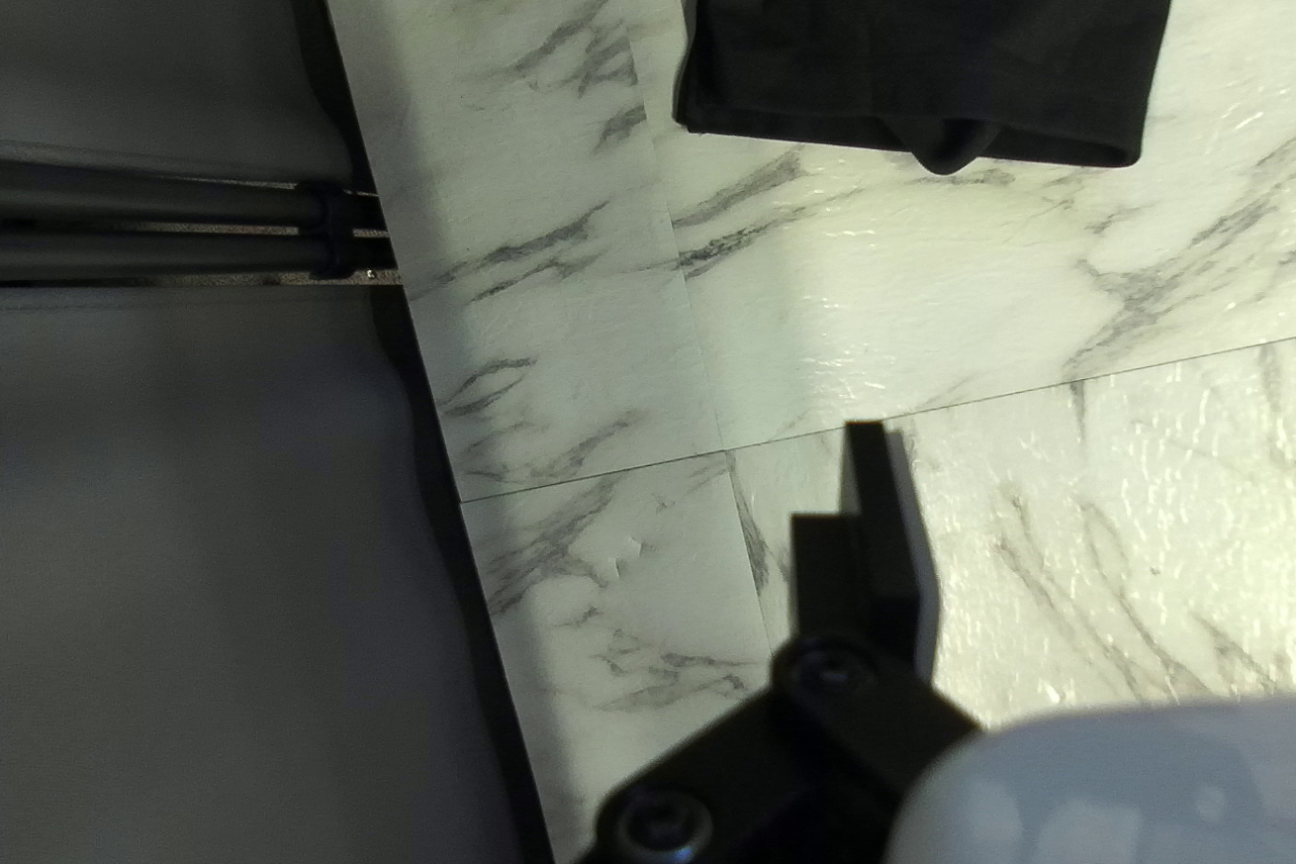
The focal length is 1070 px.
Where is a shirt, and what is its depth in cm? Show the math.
Pixel: (928, 32)
Opposite edges: (689, 43), (1160, 43)
Span in pixels = 1160 - 689 = 471 px
Real span ≈ 21.6 cm
Depth = focal length · real span / span in pixels = 1070 · 21.6 / 471 = 49.1 cm
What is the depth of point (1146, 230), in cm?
49.0
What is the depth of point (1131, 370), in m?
0.502
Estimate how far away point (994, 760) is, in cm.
7.5
